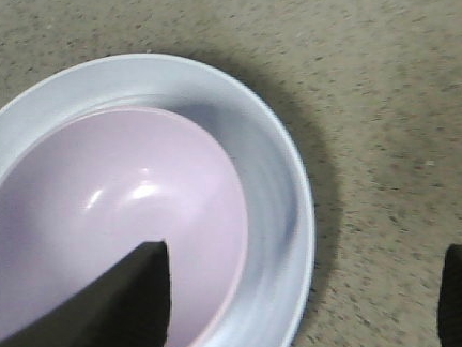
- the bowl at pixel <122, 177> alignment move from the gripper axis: left by 102 mm, down by 49 mm
